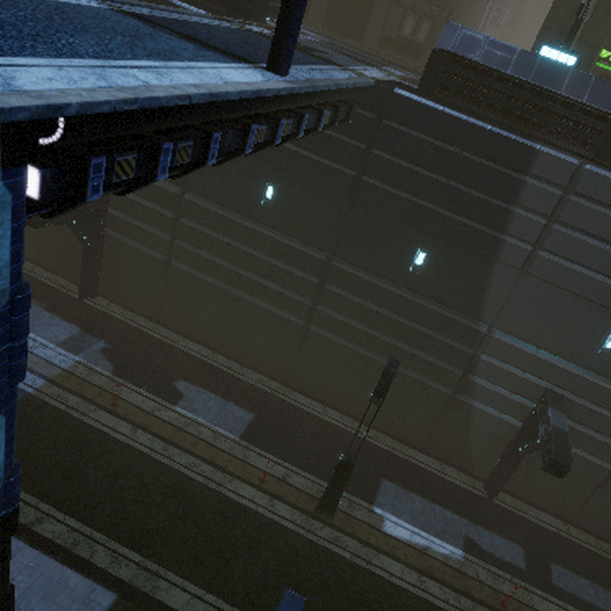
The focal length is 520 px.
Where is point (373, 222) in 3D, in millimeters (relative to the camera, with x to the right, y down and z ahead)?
(2323, -2784, 17314)

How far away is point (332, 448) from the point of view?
19.1 m

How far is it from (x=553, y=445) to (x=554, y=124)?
9.23 m

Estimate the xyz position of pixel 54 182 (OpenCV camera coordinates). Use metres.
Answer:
(-2.67, -1.34, 5.84)

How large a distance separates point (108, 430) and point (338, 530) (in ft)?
25.8

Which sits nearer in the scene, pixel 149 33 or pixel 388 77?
pixel 149 33

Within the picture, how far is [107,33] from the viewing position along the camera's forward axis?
24.7 feet

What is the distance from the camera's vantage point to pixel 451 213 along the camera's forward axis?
1611 centimetres

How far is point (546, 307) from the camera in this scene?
53.5 ft

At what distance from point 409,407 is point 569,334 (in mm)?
6403

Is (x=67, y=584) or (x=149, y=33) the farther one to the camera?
(x=67, y=584)

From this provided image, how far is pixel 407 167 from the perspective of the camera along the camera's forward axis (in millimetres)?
15958

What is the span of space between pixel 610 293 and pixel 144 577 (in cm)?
1518

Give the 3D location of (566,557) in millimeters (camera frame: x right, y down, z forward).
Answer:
(9093, 8749, 17687)

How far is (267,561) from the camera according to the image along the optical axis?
1484 centimetres

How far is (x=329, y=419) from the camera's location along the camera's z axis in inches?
801

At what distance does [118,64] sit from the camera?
6.16 m

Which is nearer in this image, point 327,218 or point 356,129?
point 356,129

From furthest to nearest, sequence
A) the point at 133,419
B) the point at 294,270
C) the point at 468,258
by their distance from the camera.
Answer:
the point at 294,270 → the point at 133,419 → the point at 468,258

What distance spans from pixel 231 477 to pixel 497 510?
31.8 ft

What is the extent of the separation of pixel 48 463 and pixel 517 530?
15382 millimetres

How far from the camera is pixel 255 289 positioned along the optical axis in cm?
1982

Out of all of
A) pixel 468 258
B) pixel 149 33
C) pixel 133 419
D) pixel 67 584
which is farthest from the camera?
pixel 133 419
